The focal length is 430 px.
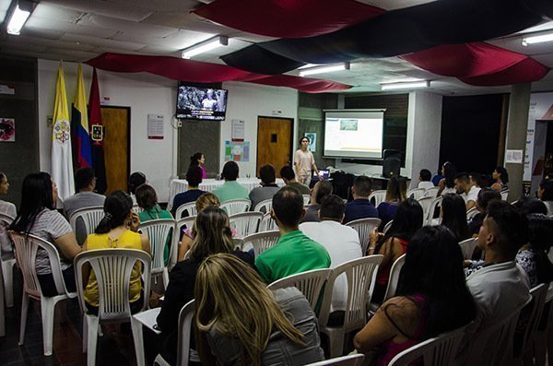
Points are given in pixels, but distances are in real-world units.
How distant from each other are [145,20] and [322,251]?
3.99m

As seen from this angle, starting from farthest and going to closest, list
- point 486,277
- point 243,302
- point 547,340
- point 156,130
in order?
point 156,130 > point 547,340 > point 486,277 > point 243,302

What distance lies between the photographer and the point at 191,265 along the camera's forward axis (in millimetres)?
2119

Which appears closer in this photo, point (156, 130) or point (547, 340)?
point (547, 340)

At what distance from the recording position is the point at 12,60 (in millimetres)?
7742

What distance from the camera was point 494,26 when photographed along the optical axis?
3.73m

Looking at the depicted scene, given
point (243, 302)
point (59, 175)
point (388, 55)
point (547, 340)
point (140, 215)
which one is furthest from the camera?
point (59, 175)

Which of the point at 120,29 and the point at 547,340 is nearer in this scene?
the point at 547,340

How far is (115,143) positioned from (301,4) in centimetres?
645

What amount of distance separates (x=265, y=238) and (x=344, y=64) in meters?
4.73

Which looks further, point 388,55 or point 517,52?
point 517,52

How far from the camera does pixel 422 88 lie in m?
10.2

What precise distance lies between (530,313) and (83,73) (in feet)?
27.9

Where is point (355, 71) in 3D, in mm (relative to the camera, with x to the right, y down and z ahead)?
(1471, -2081, 8094)

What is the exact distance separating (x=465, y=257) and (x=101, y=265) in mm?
2640

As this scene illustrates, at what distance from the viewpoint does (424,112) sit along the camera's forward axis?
37.3 ft

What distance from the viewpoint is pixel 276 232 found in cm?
329

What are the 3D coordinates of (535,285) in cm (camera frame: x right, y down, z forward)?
(157, 62, 263)

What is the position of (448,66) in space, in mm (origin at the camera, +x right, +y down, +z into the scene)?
(2302, -1555, 5809)

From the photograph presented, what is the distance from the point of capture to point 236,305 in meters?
1.42

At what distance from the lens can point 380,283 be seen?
2.99 meters

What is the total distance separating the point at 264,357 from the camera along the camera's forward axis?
4.70 ft

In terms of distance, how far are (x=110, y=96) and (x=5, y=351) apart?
21.6 ft
